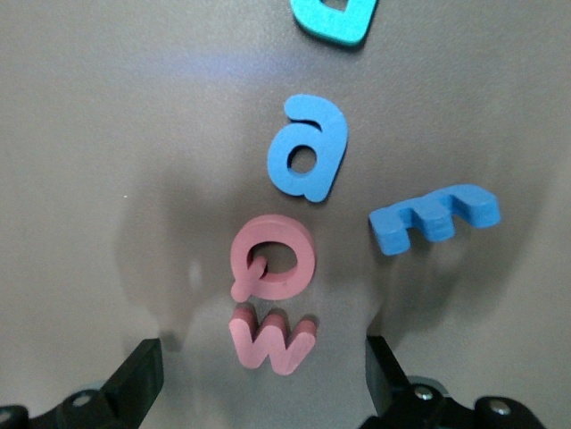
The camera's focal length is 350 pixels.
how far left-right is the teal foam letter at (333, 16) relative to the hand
Around 2.4cm to the right.
